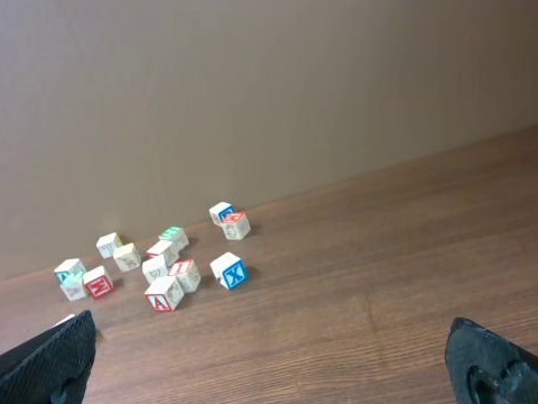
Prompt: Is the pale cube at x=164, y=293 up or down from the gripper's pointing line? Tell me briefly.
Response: Go down.

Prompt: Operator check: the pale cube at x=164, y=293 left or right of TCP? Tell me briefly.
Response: Should be left.

